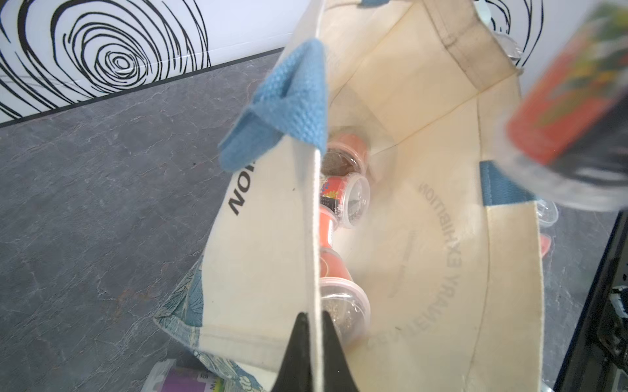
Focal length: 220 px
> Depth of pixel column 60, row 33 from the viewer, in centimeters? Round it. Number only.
30
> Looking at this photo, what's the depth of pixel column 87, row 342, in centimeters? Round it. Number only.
23
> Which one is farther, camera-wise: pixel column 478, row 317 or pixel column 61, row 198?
pixel column 61, row 198
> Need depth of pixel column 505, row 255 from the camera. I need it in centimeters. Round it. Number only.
20
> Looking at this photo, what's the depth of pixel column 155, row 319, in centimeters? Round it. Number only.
24
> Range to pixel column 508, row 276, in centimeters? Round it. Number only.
19
